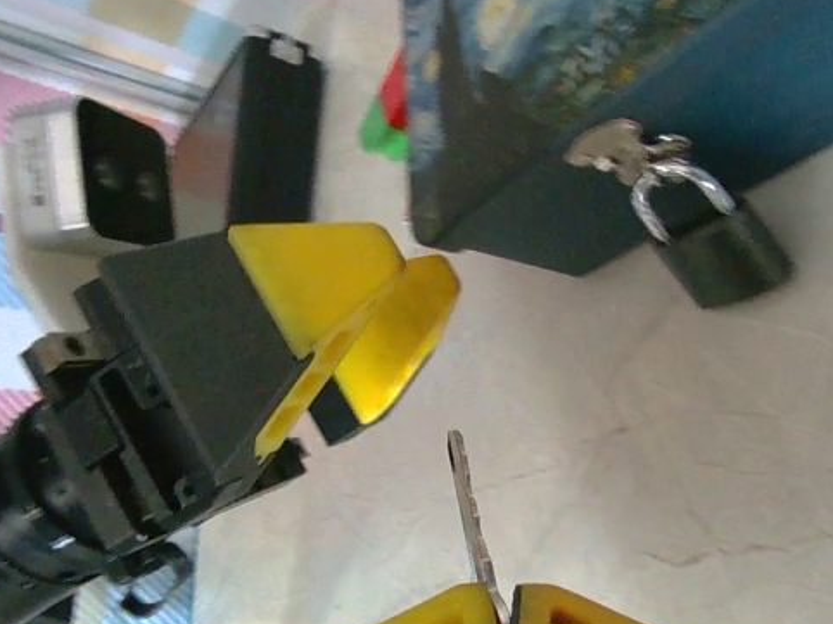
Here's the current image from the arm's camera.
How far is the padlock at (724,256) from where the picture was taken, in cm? 19.5 cm
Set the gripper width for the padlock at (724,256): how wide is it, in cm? 2.9 cm
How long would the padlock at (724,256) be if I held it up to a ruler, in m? 0.049 m
